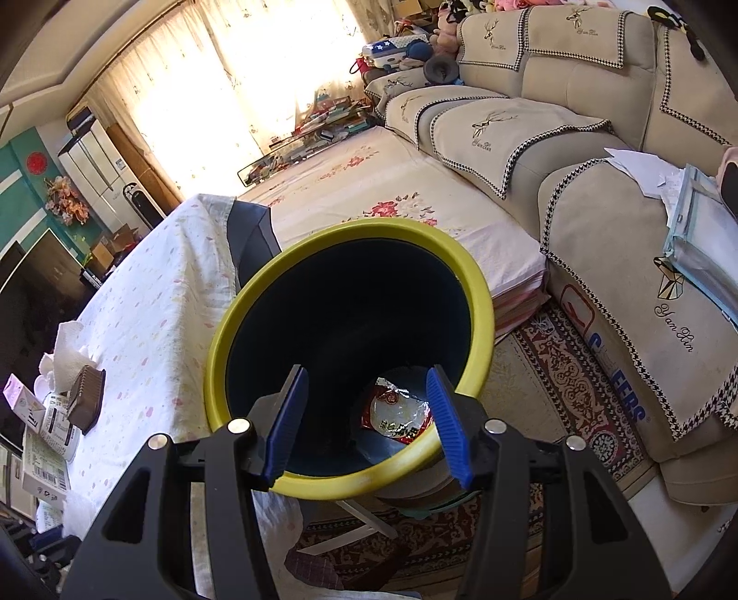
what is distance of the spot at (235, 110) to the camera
78.1 in
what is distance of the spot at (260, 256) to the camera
20.4 in
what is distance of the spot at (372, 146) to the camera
68.0 in
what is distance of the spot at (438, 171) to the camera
47.4 in
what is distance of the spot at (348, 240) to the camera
10.5 in
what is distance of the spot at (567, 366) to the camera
26.6 in
